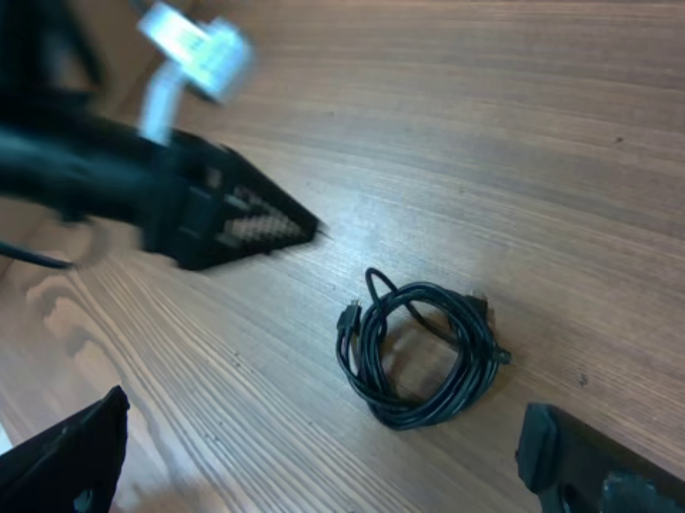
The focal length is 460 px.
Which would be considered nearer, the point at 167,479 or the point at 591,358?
the point at 591,358

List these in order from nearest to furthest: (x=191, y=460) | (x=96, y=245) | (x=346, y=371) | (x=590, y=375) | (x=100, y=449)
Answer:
(x=100, y=449) → (x=590, y=375) → (x=346, y=371) → (x=191, y=460) → (x=96, y=245)

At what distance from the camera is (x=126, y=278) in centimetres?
65.2

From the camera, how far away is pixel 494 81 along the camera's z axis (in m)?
0.496

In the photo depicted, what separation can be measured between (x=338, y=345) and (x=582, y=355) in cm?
20.1

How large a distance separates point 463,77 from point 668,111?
7.93 inches

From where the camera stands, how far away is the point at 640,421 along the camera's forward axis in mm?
323

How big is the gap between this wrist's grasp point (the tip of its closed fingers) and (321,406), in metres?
0.358

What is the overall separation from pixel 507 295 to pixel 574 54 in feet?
0.854

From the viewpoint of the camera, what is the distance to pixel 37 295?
0.746 m

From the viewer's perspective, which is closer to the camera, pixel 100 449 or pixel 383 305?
pixel 100 449

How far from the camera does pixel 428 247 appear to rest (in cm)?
45.2

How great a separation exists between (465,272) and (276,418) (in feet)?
0.757

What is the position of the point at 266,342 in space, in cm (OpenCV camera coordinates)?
(-8.2, 9.3, 49.6)

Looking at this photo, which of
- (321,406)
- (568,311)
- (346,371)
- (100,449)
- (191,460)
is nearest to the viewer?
(100,449)

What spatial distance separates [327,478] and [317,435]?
0.038 metres

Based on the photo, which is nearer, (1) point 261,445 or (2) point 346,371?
(2) point 346,371

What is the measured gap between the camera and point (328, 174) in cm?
55.3

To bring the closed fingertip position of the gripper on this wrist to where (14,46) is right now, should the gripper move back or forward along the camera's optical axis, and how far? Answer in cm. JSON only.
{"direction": "forward", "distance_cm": 10.5}

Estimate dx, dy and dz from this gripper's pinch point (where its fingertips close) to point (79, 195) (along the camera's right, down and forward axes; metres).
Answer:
(-0.133, -0.066, 0.139)

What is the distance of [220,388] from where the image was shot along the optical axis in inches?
19.63

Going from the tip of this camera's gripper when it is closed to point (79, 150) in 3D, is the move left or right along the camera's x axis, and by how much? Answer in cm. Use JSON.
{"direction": "left", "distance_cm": 13.0}

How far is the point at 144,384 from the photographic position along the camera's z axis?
55.2cm

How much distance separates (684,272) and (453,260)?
0.574ft

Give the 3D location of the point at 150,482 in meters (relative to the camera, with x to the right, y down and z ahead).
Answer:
(-0.207, 0.244, 0.491)

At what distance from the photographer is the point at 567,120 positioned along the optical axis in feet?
1.445

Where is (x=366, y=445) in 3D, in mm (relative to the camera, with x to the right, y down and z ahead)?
(20, 164, 402)
